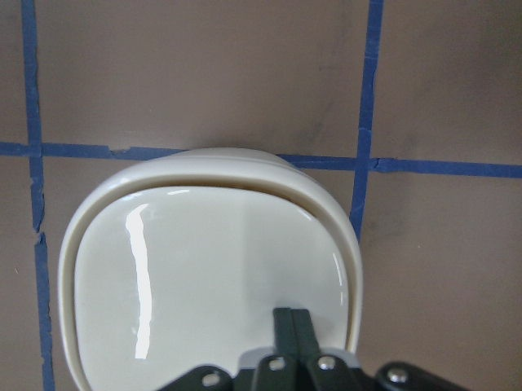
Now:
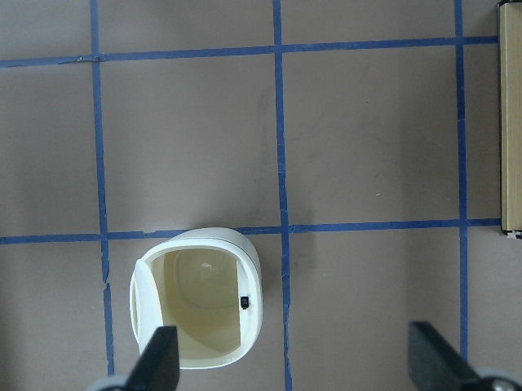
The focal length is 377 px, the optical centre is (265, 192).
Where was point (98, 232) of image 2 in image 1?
[24, 141]
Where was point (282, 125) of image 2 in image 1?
out of view
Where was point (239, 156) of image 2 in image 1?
[295, 20]
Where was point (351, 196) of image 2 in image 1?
[486, 116]
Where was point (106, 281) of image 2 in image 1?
[39, 229]
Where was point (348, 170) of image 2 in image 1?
[491, 67]
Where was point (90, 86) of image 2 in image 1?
out of view
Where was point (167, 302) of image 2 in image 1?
hidden
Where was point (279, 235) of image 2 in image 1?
[351, 173]
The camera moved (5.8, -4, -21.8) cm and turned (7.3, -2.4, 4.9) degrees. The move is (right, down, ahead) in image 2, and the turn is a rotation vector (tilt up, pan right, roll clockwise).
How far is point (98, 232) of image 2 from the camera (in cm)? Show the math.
Same point in image 1: (24, 141)
Lens distortion: small
With the camera's turn undone = (24, 141) rotated by (-7.3, 2.4, -4.9) degrees = (46, 209)
Parallax in x = 46 - 98 = -52 px
Pixels from centre = 46 - 265 = -219 px
Depth = (focal length · move right - pixels from centre · move ahead) / parallax = (377 · 5.8 - (-219) · (-21.8)) / (-52) = (2186.6 - 4774.2) / (-52) = -2587.6 / (-52) = 49.8 cm
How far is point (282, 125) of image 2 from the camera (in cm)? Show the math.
Same point in image 1: out of view, so can't triangulate
Estimated depth ≈ 48.7 cm
